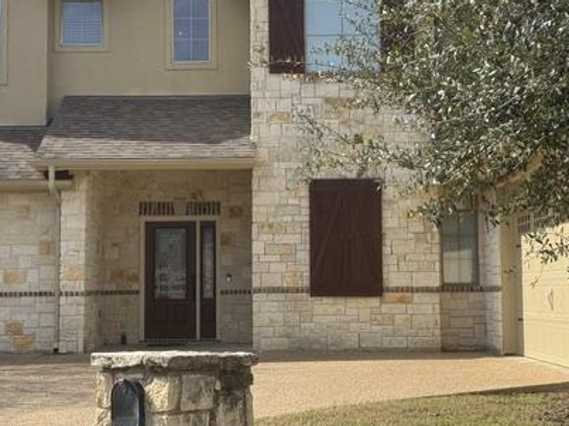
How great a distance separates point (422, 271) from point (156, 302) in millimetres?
4788

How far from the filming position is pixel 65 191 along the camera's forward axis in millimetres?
16456

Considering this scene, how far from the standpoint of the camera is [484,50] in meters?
6.04

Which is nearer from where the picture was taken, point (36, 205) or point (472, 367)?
point (472, 367)

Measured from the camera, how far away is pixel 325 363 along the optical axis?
1428 cm

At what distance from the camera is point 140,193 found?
18071mm

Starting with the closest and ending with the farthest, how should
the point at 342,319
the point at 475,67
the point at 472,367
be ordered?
1. the point at 475,67
2. the point at 472,367
3. the point at 342,319

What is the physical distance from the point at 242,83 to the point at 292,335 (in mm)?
4625

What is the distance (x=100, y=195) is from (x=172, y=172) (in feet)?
4.32

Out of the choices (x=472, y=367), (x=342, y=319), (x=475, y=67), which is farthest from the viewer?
(x=342, y=319)

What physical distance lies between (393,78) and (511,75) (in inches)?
66.8

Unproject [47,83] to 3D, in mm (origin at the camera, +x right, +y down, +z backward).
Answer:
(-3999, -2177, -17966)

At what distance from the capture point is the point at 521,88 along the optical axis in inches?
224

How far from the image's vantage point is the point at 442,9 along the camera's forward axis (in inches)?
266

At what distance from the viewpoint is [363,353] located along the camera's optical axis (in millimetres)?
15464

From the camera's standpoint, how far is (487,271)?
52.7 ft

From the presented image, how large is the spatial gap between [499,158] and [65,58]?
42.7 feet

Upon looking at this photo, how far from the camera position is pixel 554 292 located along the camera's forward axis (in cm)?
1322

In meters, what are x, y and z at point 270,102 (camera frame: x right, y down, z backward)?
(-0.21, -1.67, -16.06)

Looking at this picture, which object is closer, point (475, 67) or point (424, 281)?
point (475, 67)

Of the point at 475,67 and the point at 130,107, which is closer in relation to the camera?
the point at 475,67

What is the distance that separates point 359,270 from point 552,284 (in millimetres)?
3395

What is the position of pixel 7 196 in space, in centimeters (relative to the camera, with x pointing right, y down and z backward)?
(-436, -26, -1686)
